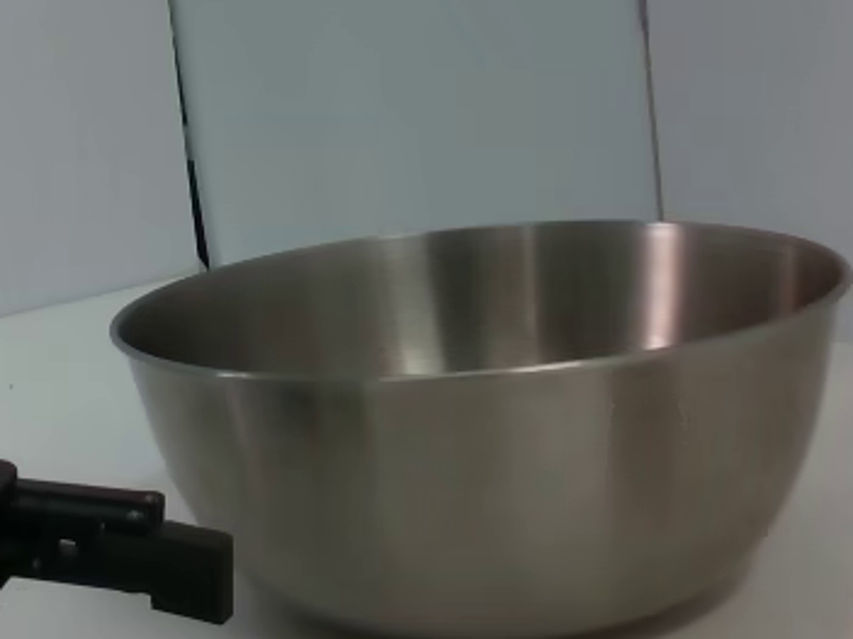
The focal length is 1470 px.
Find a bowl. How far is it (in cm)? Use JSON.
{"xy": [528, 431], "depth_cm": 36.8}
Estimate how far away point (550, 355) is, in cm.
53.8
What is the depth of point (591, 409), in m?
0.367
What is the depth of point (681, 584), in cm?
40.1
